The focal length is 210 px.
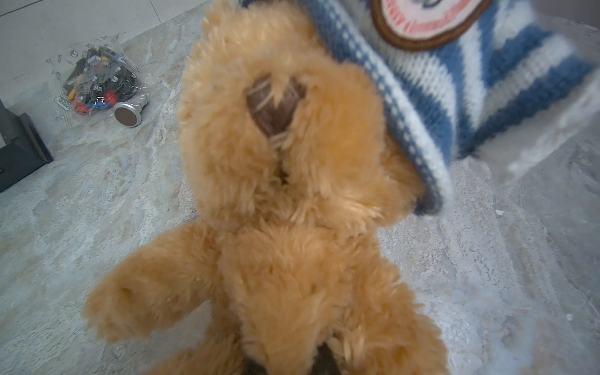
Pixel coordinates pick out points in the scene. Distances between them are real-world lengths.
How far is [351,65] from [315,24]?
20mm

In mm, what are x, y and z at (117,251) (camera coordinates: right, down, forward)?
(-169, 47, 205)

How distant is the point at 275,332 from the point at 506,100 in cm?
10.7

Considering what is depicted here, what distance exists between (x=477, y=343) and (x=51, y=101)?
0.586 m

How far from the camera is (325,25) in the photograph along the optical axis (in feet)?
0.213

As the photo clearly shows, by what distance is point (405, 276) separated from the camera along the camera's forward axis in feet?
0.585

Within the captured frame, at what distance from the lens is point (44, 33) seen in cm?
34.3

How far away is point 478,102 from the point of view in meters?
0.074

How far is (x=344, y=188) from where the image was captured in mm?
64

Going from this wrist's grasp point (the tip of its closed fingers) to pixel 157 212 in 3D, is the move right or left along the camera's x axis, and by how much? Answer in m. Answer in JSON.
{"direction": "left", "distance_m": 0.139}

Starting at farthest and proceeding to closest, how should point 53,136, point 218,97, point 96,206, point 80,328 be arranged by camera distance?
point 53,136 > point 96,206 > point 80,328 > point 218,97

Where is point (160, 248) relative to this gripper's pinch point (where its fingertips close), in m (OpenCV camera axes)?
(-0.064, -0.028, 0.012)

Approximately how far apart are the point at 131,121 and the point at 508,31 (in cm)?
34.8

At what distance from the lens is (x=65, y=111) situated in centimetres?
30.4

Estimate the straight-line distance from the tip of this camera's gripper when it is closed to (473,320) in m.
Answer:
0.163

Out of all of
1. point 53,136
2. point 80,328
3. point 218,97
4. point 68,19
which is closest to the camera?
point 218,97

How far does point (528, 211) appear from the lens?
0.197m

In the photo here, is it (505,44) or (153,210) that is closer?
(505,44)

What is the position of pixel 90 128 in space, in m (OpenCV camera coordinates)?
(-0.275, -0.093, 0.289)

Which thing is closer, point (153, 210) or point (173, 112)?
point (153, 210)

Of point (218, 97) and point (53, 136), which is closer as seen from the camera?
point (218, 97)

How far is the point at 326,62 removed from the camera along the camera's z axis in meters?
0.060

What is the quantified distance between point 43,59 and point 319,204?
1.846ft

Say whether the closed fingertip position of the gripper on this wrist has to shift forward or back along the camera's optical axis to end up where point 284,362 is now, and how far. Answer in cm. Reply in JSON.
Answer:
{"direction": "back", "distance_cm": 3.2}

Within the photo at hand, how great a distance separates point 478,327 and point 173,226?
276 mm

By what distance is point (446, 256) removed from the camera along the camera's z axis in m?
0.184

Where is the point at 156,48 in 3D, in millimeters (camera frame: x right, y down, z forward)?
(-237, -251, 372)
